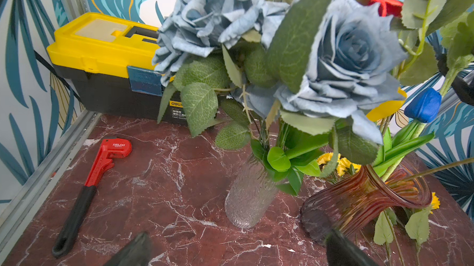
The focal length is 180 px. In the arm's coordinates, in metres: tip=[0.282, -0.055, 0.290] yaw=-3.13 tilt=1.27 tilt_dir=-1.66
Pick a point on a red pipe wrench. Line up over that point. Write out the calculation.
Red pipe wrench: pixel (94, 176)
Where the gripper would land: below the image
Gap right in the image ≈ -0.216 m
Gap up in the image ≈ 0.166 m
Image right, in the arm's axes = (cos(yaw), sin(yaw)) = (cos(-3.13), sin(-3.13)) = (-1.000, -0.012)
Image up, in the arm's axes = (-sin(yaw), cos(yaw)) = (0.012, -1.000)
Move = gap right × image right + gap up × image up = -0.216 × (-1.000, -0.012) + 0.166 × (0.012, -1.000) = (0.218, -0.163) m
Goal = tip + move = (0.282, -0.055) + (0.218, -0.163) = (0.500, -0.218) m
Length of the move = √(0.218² + (-0.163)²) = 0.272 m
Already lined up (within 0.02 m)? 0.272 ≥ 0.02, so no
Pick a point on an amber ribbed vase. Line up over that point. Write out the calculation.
Amber ribbed vase: pixel (364, 198)
Where the gripper would land: below the image
Gap right in the image ≈ 0.242 m
Gap up in the image ≈ 0.103 m
Image right, in the arm's axes = (cos(yaw), sin(yaw)) = (cos(-3.13), sin(-3.13)) = (-1.000, -0.012)
Image up, in the arm's axes = (-sin(yaw), cos(yaw)) = (0.012, -1.000)
Move = gap right × image right + gap up × image up = 0.242 × (-1.000, -0.012) + 0.103 × (0.012, -1.000) = (-0.241, -0.106) m
Goal = tip + move = (0.282, -0.055) + (-0.241, -0.106) = (0.041, -0.161) m
Length of the move = √((-0.241)² + (-0.106)²) = 0.263 m
Already lined up (within 0.02 m)? 0.263 ≥ 0.02, so no
